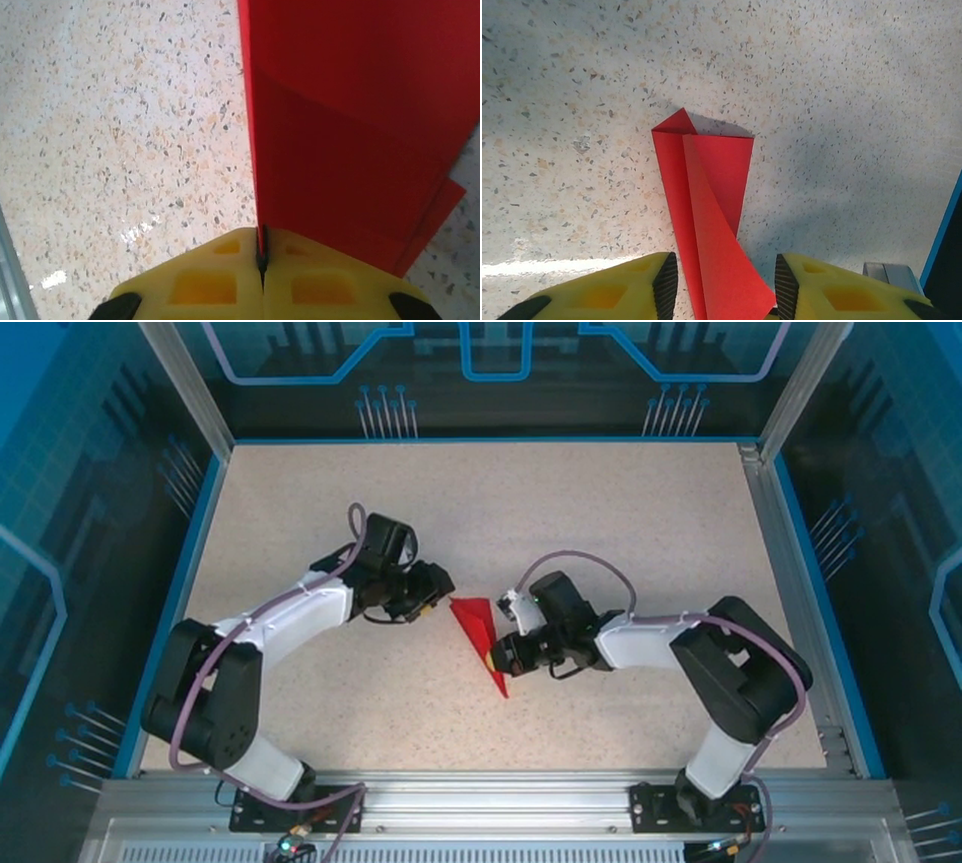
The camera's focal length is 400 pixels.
[INFO] TCP lateral offset to the paper at pixel <378, 8>: 3 centimeters to the right
[INFO] the paper at pixel <378, 8> axial distance ahead of gripper: 4 centimeters
